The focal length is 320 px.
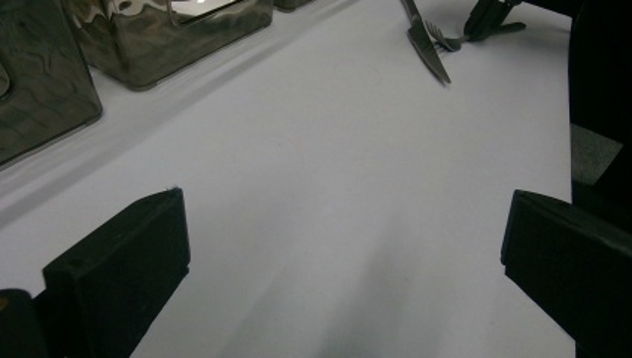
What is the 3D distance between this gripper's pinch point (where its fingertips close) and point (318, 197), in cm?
6.3

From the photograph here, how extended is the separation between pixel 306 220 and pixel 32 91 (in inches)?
5.58

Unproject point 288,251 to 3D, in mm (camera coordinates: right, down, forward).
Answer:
(-13, 34, 153)

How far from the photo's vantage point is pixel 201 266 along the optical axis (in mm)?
142

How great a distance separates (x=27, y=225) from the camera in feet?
0.460

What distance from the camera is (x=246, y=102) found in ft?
0.715

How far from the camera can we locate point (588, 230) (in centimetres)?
6.5

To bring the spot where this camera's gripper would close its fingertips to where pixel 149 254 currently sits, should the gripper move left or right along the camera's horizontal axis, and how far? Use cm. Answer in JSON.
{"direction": "left", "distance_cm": 4.5}

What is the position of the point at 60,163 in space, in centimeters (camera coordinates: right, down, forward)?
(-13.0, -0.8, 16.4)

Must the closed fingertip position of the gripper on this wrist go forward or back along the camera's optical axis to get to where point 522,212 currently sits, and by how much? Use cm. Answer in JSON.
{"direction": "back", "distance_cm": 3.7}

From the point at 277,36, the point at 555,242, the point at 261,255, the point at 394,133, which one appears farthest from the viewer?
the point at 277,36

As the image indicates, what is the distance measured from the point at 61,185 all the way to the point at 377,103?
0.654 feet

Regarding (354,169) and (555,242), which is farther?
(354,169)

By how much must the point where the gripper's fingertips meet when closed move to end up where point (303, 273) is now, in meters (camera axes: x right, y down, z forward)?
(-0.015, 0.035, 0.033)

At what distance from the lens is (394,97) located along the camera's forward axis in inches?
9.84

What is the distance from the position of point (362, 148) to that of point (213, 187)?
9.5cm

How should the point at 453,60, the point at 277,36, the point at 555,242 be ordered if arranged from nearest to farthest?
the point at 555,242 → the point at 277,36 → the point at 453,60

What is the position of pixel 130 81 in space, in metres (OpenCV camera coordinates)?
(-0.116, -0.061, 0.201)

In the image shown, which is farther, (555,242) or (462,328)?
(462,328)

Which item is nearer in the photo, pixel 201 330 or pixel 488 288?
pixel 201 330

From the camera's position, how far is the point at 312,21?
313mm

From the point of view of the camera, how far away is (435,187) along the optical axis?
19.6cm

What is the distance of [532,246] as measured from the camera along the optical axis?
7.5 centimetres

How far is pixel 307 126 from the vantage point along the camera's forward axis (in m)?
0.213

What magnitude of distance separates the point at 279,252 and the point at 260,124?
90 mm

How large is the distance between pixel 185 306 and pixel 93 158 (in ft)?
0.320

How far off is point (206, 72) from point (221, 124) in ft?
0.188
